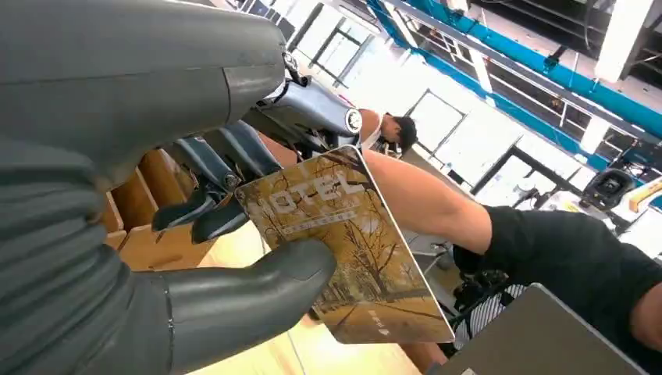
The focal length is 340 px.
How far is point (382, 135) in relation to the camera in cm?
247.5

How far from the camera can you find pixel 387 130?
244.4 centimetres

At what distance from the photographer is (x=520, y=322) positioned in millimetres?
248
